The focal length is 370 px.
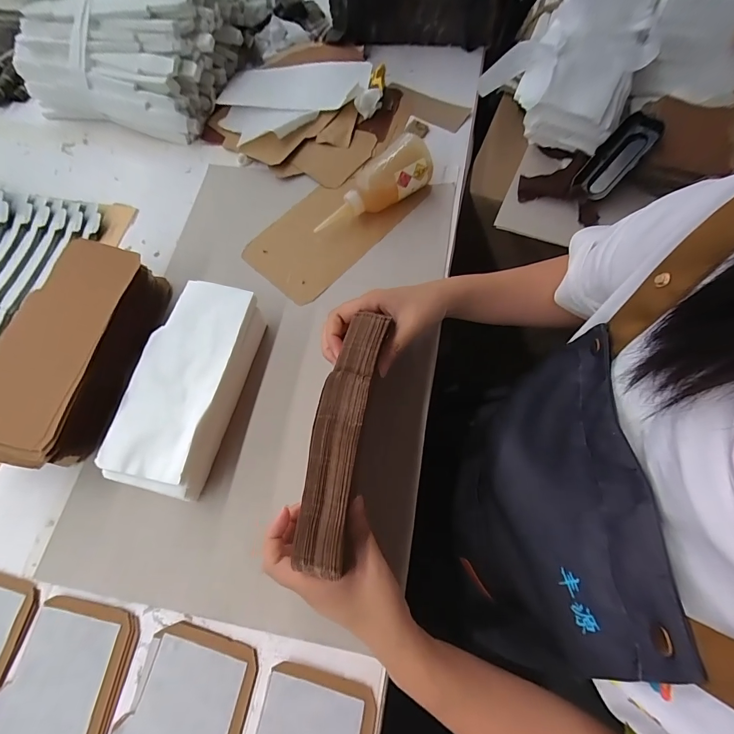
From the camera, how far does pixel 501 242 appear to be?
1.855 feet

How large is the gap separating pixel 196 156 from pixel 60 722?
674 mm

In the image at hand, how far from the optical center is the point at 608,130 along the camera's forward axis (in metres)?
0.49

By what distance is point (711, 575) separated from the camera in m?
0.20

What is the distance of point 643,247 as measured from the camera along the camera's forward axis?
0.29 m

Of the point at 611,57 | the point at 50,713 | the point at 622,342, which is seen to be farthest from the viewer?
the point at 611,57

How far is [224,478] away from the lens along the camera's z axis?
1.283 feet

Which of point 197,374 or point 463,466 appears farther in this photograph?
point 463,466

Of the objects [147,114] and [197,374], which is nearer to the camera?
[197,374]

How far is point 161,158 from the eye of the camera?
0.56 m

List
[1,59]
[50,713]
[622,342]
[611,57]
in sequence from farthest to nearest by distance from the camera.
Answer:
[1,59], [611,57], [50,713], [622,342]

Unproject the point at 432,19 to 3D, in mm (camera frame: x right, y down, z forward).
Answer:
(107, -567, 607)

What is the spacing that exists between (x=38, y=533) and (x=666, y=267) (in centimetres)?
61.6

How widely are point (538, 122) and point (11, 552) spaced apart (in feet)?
2.65

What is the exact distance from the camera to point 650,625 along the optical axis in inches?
8.30

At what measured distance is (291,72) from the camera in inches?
24.12

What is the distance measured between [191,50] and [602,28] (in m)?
0.56

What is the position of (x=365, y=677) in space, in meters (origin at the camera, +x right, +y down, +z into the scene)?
(-0.001, 0.268, 0.322)

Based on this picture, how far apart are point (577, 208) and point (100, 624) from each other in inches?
28.77

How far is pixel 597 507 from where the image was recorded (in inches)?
10.47

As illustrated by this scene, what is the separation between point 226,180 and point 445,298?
1.241ft

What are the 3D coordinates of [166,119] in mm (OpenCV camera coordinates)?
(-287, -356, 535)
